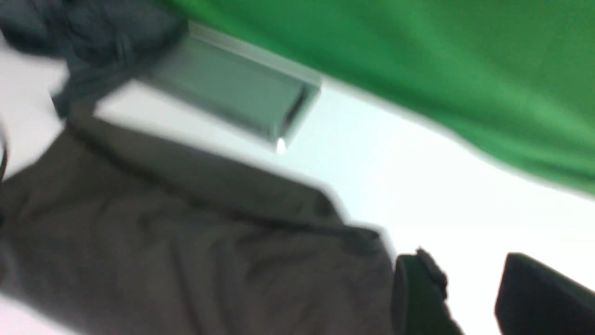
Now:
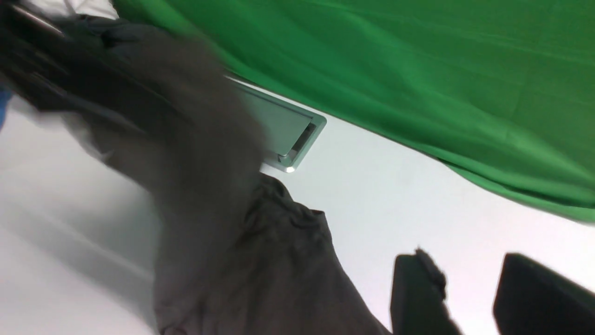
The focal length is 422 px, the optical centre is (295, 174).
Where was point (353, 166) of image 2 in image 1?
[351, 138]
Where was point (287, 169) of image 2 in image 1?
[277, 143]
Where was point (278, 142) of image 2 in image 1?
[266, 113]
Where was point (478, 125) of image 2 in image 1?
[494, 90]
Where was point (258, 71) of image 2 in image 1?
[244, 30]
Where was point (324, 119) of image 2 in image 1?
[316, 87]
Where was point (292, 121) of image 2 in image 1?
[281, 90]
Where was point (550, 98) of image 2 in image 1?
[581, 58]
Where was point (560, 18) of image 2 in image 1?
out of view
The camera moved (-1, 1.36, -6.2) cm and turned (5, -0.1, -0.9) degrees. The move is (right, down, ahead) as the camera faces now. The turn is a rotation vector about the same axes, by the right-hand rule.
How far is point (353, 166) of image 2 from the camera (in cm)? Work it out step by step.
In image 1: (351, 138)
Lens distortion: small
With the camera's turn undone = (351, 138) rotated by (-5, 0.1, 0.9) degrees = (352, 176)
Disparity in y = 176 − 166 = 10 px
Pixels from centre = 176 − 174 = 2 px
Depth = (focal length × move down − pixels from centre × move ahead) / disparity = (422 × 1.36 − 2 × (-6.2)) / 10 = (573.92 − (-12.4)) / 10 = 586.32 / 10 = 58.6 cm
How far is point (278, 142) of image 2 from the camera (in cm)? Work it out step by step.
In image 1: (266, 113)
Lens distortion: small
With the camera's turn undone = (266, 113) rotated by (-5, 0.1, 0.9) degrees = (268, 150)
Disparity in x = 268 − 278 = -10 px
Pixels from centre = 268 − 295 = -27 px
Depth = (focal length × move right − pixels from centre × move ahead) / disparity = (422 × (-1) − (-27) × (-6.2)) / (-10) = (-422 − 167.4) / (-10) = -589.4 / (-10) = 58.9 cm
